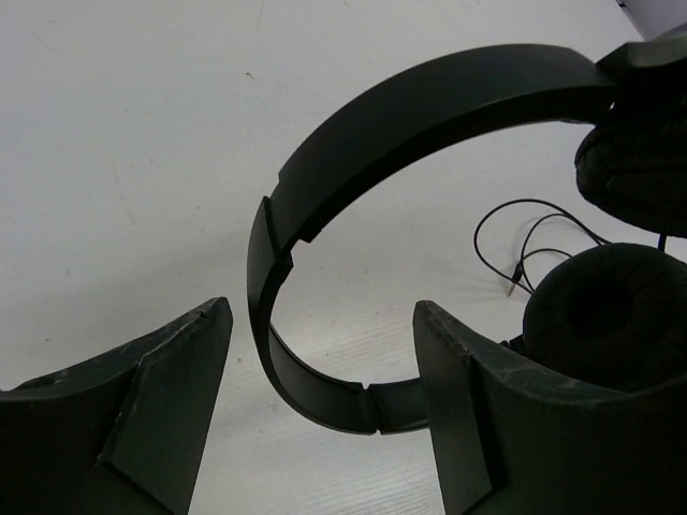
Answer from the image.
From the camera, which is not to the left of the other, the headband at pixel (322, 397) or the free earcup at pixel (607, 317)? the free earcup
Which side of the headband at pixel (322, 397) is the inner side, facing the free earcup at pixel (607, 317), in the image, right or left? right
